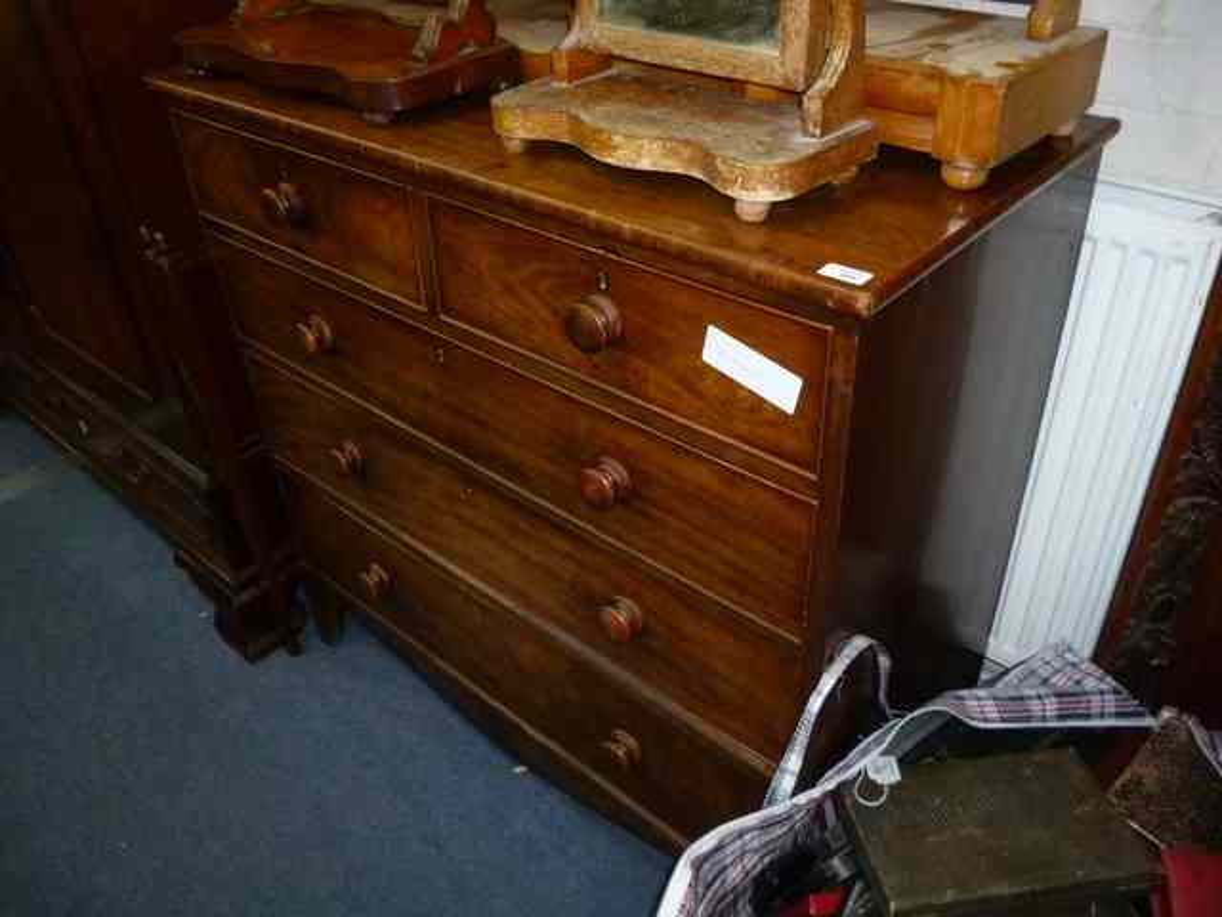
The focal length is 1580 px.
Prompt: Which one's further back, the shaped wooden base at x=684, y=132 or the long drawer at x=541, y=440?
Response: The long drawer.

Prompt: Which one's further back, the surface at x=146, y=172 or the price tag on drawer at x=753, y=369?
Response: The surface at x=146, y=172.

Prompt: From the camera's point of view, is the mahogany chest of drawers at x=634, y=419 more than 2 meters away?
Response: No.

